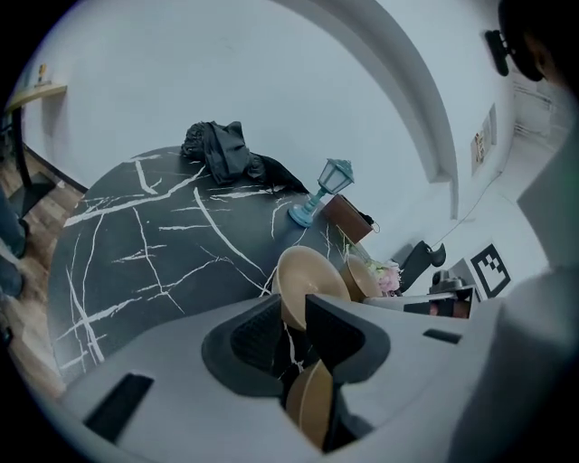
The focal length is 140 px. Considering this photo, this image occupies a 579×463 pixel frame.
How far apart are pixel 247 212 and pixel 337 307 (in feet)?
0.715

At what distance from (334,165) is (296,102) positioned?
38.2 centimetres

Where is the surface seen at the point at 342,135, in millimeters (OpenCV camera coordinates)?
(225, -415, 513)

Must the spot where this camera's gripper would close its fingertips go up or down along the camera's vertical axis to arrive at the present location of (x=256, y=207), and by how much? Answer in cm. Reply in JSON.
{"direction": "up", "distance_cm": 9.8}

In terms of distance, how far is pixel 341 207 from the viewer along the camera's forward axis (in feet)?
1.701

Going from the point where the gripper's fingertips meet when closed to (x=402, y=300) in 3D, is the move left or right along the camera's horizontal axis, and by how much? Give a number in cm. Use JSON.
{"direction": "right", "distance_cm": 10.9}

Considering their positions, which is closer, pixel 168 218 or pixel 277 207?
pixel 168 218

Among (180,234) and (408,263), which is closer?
(180,234)

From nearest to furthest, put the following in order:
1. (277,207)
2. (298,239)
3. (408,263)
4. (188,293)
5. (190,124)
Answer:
(188,293), (298,239), (277,207), (190,124), (408,263)

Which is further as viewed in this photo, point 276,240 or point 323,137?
point 323,137

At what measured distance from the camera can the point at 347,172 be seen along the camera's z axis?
0.271 meters

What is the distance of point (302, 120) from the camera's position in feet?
1.511

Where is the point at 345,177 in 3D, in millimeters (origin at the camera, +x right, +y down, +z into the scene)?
(116, -110, 272)

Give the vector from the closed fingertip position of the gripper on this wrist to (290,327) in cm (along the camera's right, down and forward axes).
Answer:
(-0.9, 6.9, 3.6)

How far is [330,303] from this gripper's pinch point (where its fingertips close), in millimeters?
30

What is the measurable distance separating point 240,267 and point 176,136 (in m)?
0.641

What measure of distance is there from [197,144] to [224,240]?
21.8 cm

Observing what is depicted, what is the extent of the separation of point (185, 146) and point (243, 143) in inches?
5.30

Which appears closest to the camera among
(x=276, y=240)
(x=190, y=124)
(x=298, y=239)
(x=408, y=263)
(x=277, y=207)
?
(x=276, y=240)

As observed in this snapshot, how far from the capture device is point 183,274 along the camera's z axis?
11.3cm

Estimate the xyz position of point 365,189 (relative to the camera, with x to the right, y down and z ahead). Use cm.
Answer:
(42.7, -22.9, 71.9)

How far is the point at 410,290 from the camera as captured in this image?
112.0 cm

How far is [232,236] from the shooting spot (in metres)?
0.188

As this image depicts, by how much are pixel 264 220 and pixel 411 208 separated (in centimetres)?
116.5

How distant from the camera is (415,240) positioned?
3.359 ft

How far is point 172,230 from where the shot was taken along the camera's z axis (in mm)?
133

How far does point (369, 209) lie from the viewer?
32.46 inches
